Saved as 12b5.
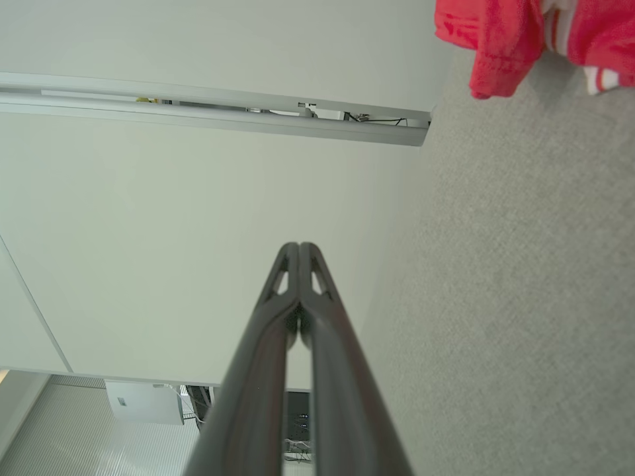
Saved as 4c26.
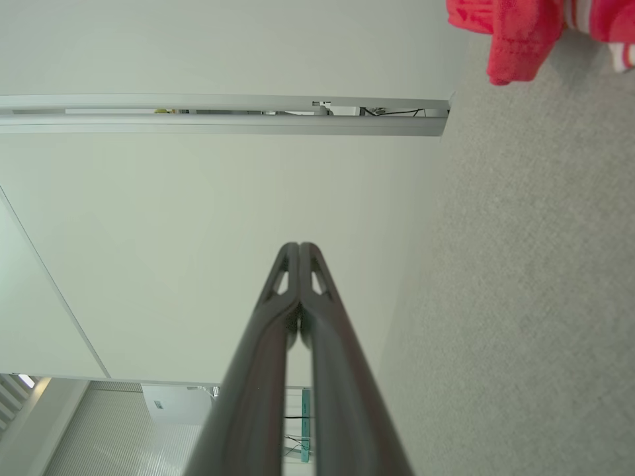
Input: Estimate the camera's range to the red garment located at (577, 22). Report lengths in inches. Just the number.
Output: 5.6
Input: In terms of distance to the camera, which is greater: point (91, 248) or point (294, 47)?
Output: point (91, 248)
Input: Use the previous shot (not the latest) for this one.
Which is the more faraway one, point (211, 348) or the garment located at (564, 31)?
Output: point (211, 348)
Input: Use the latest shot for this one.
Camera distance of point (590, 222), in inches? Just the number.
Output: 6.1
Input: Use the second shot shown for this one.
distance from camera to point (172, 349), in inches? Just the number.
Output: 43.9
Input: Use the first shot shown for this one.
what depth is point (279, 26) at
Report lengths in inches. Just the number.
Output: 21.5
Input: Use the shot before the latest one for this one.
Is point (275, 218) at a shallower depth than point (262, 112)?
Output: nope
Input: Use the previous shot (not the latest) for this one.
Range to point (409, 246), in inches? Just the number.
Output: 14.5
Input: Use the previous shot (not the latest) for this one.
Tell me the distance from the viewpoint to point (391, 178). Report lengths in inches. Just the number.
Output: 28.3
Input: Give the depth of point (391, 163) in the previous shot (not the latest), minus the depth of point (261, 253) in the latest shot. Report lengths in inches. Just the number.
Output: -5.9
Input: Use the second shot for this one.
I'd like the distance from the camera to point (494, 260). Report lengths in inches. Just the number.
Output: 9.3
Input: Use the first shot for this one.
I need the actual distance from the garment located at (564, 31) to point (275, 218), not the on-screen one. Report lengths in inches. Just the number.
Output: 26.5
